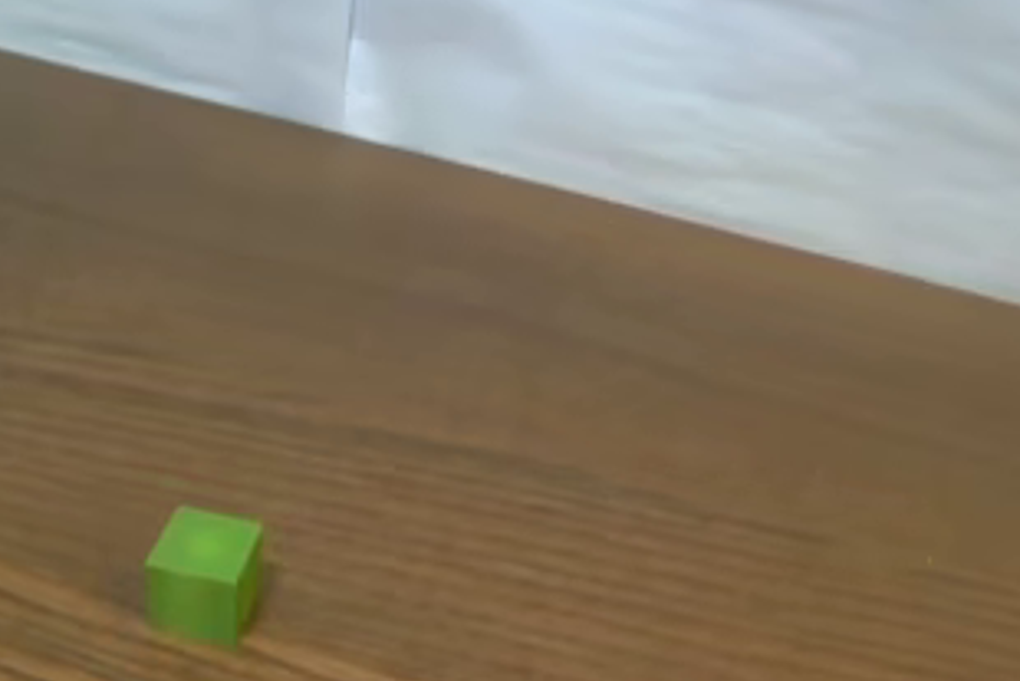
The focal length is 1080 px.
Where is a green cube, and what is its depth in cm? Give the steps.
Pixel: (205, 557)
Opposite edges: (189, 637), (215, 515)
Size in the image = sqrt((215 - 189)**2 + (637 - 515)**2) = 125 px
Actual size ~ 3.6 cm
Distance = focal length * actual size / size in the image = 1080 * 3.6 / 125 = 31.1 cm
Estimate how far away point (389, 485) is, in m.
0.386
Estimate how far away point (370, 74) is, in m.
0.623
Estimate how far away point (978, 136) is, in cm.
56.5
